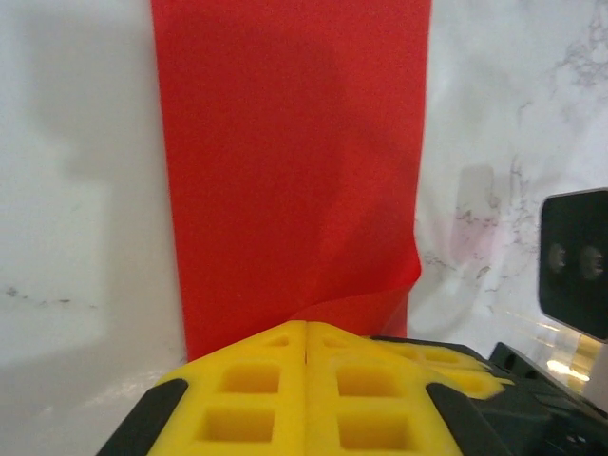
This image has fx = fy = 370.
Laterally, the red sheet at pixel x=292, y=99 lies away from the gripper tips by 0.5 cm to the left.
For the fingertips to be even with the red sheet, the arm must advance 3.7 cm.
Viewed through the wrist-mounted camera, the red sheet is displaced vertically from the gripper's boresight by 5.3 cm up.
